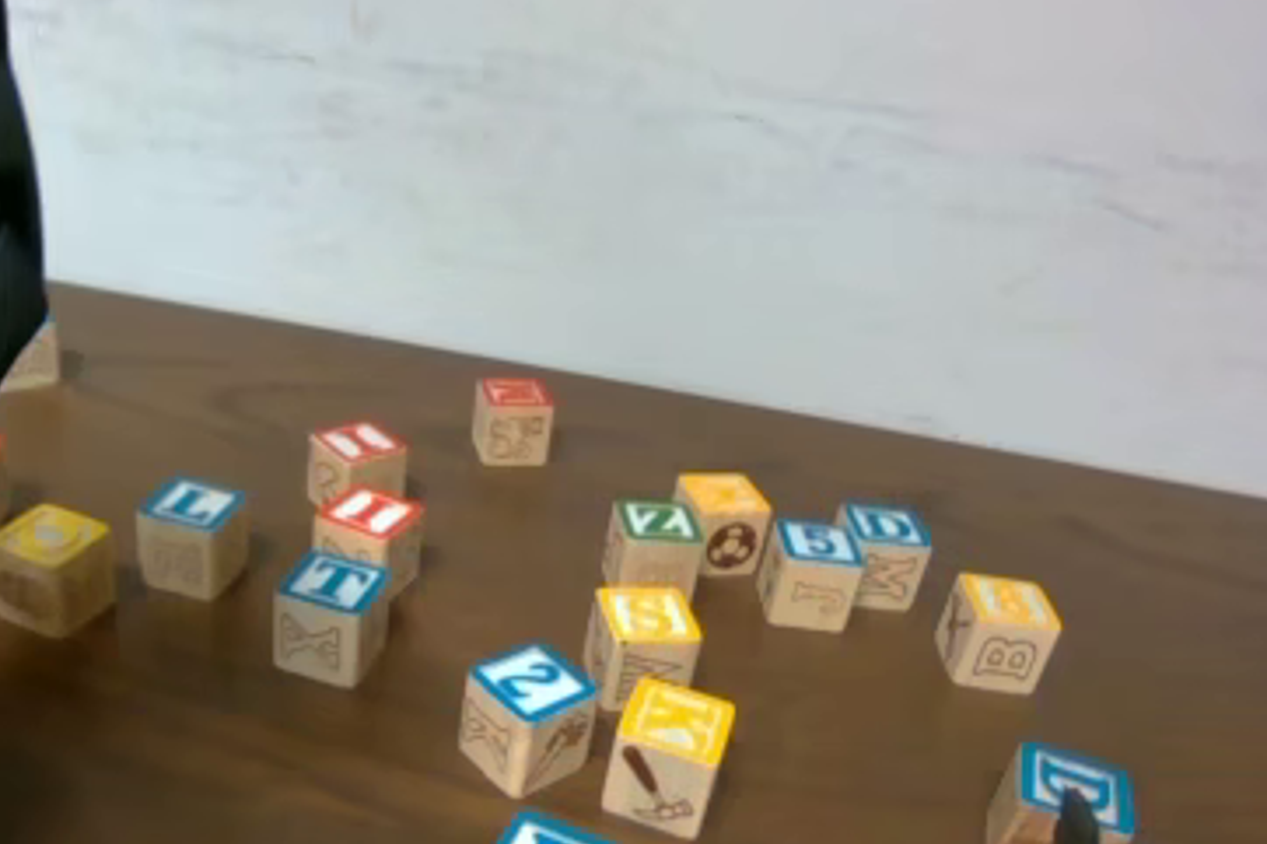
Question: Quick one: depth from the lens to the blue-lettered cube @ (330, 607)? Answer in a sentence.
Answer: From the lens, the blue-lettered cube @ (330, 607) is about 36.0 centimeters away.

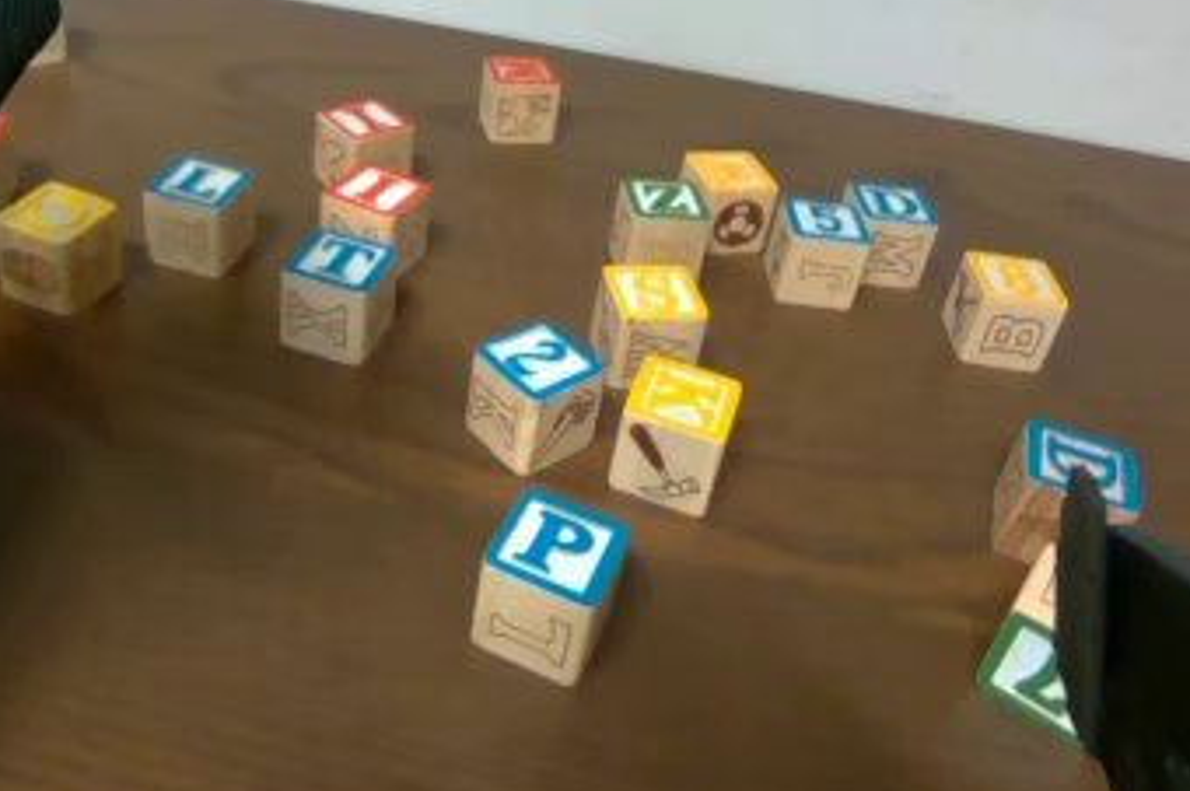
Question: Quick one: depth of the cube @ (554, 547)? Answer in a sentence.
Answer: From the lens, the cube @ (554, 547) is about 27.6 centimeters away.

